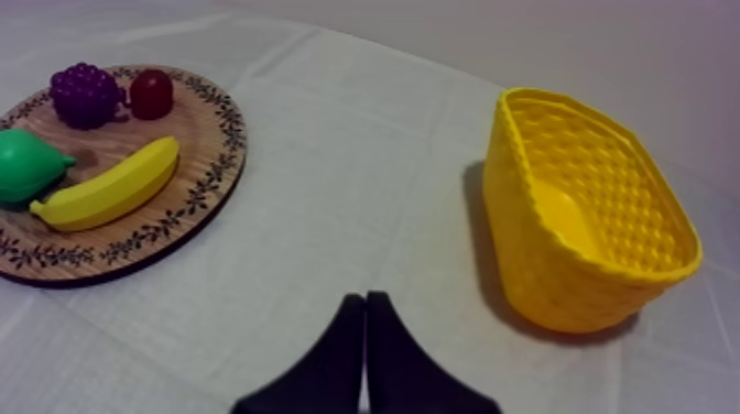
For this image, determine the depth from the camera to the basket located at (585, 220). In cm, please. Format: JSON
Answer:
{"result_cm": 42}
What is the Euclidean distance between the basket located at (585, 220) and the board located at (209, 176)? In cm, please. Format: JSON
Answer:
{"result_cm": 37}
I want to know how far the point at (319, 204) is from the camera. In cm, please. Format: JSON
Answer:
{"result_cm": 36}
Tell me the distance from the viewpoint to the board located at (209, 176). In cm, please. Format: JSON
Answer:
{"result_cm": 34}
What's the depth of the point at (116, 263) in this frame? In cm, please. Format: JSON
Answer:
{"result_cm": 26}
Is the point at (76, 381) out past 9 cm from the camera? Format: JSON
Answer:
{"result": true}
